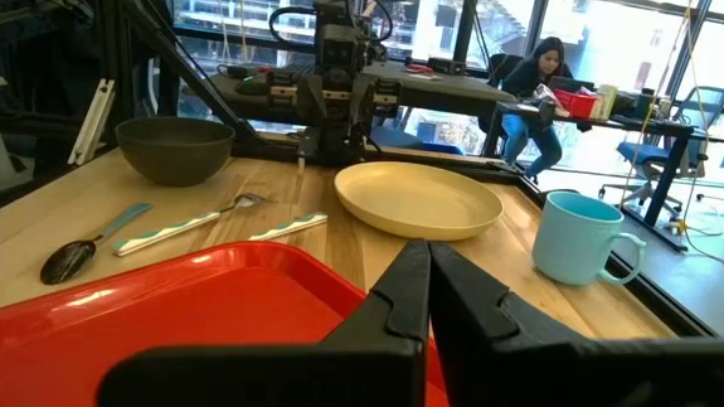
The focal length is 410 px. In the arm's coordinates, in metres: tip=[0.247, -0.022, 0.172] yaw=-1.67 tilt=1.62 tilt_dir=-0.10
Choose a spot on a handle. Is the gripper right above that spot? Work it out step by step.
Handle: pixel (628, 236)
Spot straight below the gripper: below the image
Offset right in the image ~ 0.258 m
Offset up in the image ~ 0.302 m
Image right, in the arm's axes = (cos(yaw), sin(yaw)) = (cos(-1.67), sin(-1.67)) = (-0.099, -0.995)
Image up, in the arm's axes = (-sin(yaw), cos(yaw)) = (0.995, -0.099)
Move = offset right * image right + offset up * image up = 0.258 * (-0.099, -0.995) + 0.302 * (0.995, -0.099) = (0.275, -0.287) m
Target = tip + move = (0.247, -0.022) + (0.275, -0.287) = (0.522, -0.309) m
Distance to move = sqrt(0.275**2 + (-0.287)**2) = 0.397 m
Lined up (within 0.02 m)? 0.397 >= 0.02, so no
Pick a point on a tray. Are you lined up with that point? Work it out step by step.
Tray: pixel (242, 291)
Spot straight below the gripper: below the image
Offset right in the image ~ -0.126 m
Offset up in the image ~ 0.226 m
Image right, in the arm's axes = (cos(yaw), sin(yaw)) = (cos(-1.67), sin(-1.67)) = (-0.099, -0.995)
Image up, in the arm's axes = (-sin(yaw), cos(yaw)) = (0.995, -0.099)
Move = offset right * image right + offset up * image up = -0.126 * (-0.099, -0.995) + 0.226 * (0.995, -0.099) = (0.237, 0.103) m
Target = tip + move = (0.247, -0.022) + (0.237, 0.103) = (0.484, 0.081) m
Distance to move = sqrt(0.237**2 + 0.103**2) = 0.258 m
Lined up (within 0.02 m)? 0.258 >= 0.02, so no
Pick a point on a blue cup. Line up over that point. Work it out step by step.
Blue cup: pixel (581, 223)
Spot straight below the gripper: below the image
Offset right in the image ~ 0.202 m
Offset up in the image ~ 0.301 m
Image right, in the arm's axes = (cos(yaw), sin(yaw)) = (cos(-1.67), sin(-1.67)) = (-0.099, -0.995)
Image up, in the arm's axes = (-sin(yaw), cos(yaw)) = (0.995, -0.099)
Move = offset right * image right + offset up * image up = 0.202 * (-0.099, -0.995) + 0.301 * (0.995, -0.099) = (0.279, -0.231) m
Target = tip + move = (0.247, -0.022) + (0.279, -0.231) = (0.526, -0.253) m
Distance to move = sqrt(0.279**2 + (-0.231)**2) = 0.362 m
Lined up to begin with (within 0.02 m)? 0.362 >= 0.02, so no
